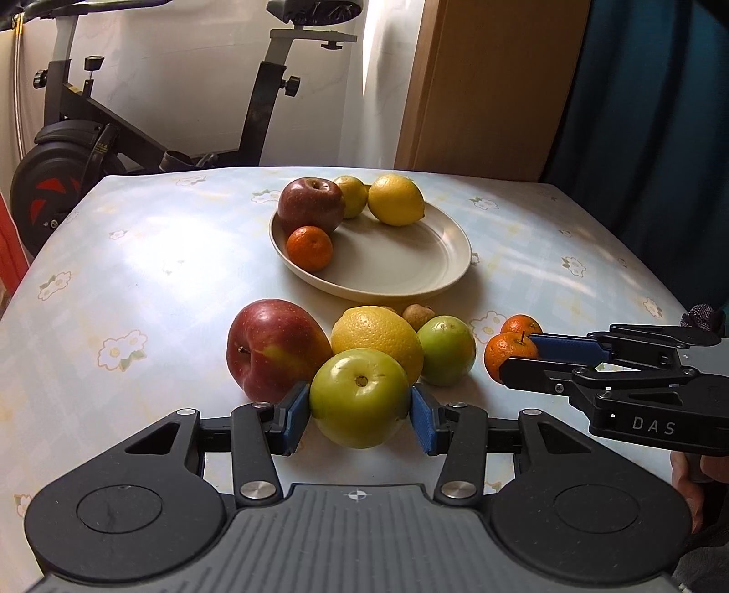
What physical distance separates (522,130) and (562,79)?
14.9 cm

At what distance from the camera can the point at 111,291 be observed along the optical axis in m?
0.253

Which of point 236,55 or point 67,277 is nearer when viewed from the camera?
point 67,277

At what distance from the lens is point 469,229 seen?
1.319 ft

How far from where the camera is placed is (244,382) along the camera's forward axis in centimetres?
18.1

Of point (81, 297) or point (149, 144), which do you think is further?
point (149, 144)

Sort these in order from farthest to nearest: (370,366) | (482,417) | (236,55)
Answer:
1. (236,55)
2. (370,366)
3. (482,417)

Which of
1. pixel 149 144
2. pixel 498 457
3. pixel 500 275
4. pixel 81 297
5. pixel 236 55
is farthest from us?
pixel 236 55

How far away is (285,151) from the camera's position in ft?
3.397

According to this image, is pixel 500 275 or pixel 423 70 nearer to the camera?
pixel 500 275

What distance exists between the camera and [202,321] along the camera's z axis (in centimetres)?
24.8

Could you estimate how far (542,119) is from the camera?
520 millimetres

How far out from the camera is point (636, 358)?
158 mm

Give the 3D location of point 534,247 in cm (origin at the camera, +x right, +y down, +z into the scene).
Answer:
(22.9, -8.1, 39.7)

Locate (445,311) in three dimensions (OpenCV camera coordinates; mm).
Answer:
(76, 2, 291)

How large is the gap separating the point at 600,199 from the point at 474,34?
16.57 inches

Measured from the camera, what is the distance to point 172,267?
28.7 centimetres

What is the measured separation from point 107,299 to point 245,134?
62.6cm

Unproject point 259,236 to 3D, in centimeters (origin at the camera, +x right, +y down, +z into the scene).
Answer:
(-10.1, -7.4, 33.4)

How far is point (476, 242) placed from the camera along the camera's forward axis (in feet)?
1.251

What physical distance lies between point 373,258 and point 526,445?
0.265 metres

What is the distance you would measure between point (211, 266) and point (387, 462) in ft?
0.745

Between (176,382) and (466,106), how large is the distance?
0.573 m
